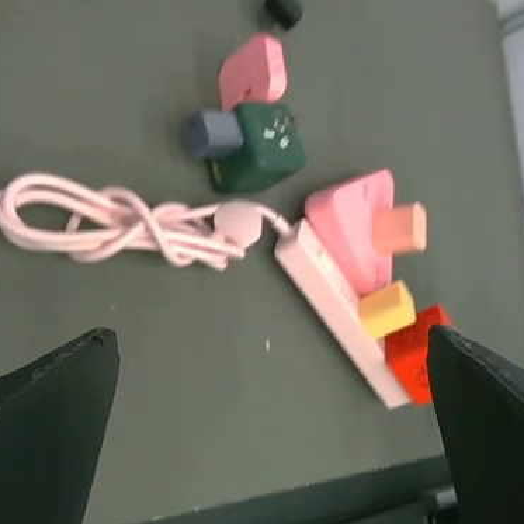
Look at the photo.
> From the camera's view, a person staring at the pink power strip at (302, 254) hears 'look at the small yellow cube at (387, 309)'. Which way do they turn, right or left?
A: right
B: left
A
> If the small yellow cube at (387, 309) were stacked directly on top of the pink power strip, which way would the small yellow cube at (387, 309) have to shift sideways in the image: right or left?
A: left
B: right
A
